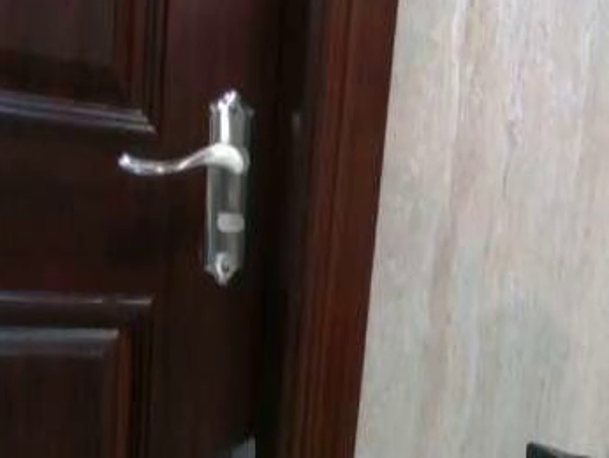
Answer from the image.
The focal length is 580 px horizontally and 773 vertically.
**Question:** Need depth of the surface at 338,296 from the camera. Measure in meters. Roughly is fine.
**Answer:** Around 0.55 m.

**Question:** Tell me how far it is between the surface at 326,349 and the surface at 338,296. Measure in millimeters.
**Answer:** Around 41 mm.

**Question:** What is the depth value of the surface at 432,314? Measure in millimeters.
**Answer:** Around 647 mm.

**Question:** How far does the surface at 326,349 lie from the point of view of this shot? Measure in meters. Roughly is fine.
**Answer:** Around 0.56 m.

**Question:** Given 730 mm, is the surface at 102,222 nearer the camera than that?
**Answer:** Yep.

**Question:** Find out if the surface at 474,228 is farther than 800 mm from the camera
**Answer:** Nope.

